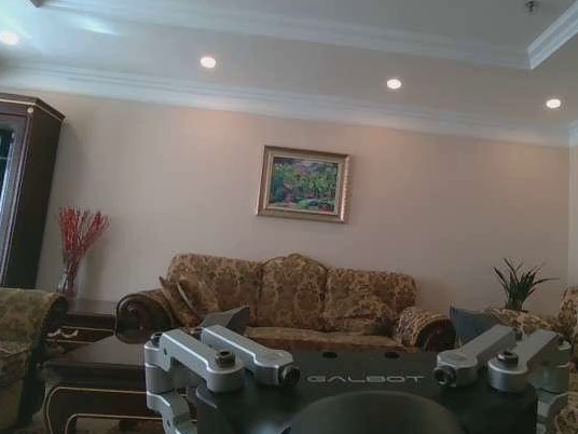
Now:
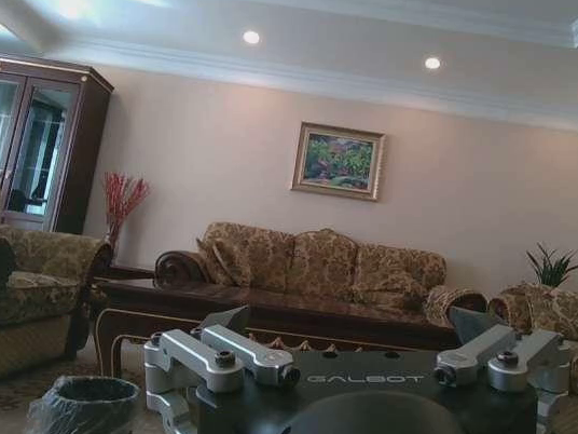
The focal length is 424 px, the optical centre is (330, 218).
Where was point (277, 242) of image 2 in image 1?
[244, 272]
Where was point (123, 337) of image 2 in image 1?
[77, 416]
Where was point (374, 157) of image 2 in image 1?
[340, 178]
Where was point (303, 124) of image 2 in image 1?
[266, 148]
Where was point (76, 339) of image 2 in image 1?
[31, 401]
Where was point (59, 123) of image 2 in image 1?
[7, 158]
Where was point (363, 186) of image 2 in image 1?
[330, 208]
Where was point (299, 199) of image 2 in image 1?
[265, 224]
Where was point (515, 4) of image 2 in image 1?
[472, 29]
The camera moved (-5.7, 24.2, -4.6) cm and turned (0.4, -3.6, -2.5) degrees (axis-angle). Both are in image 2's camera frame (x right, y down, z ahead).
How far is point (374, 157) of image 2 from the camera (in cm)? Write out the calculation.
In image 1: (340, 178)
Lens distortion: small
Without the rotation = (340, 178) rotated by (-0.4, 3.6, 2.5) degrees = (368, 182)
Parallax in y = 182 − 157 = 25 px
Pixels from centre = 182 − 218 = -36 px
Depth = (focal length × move down − pixels from centre × move ahead) ÷ parallax = (424 × 24.2 − (-36) × (-4.6)) ÷ 25 = (10260.8 − 165.6) ÷ 25 = 10095.2 ÷ 25 = 403.8 cm
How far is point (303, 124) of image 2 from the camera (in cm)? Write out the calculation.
In image 1: (266, 148)
Lens distortion: small
Without the rotation = (266, 148) rotated by (-0.4, 3.6, 2.5) degrees = (296, 149)
Parallax in y = 149 − 124 = 25 px
Pixels from centre = 149 − 218 = -69 px
Depth = (focal length × move down − pixels from centre × move ahead) ÷ parallax = (424 × 24.2 − (-69) × (-4.6)) ÷ 25 = (10260.8 − 317.4) ÷ 25 = 9943.4 ÷ 25 = 397.7 cm
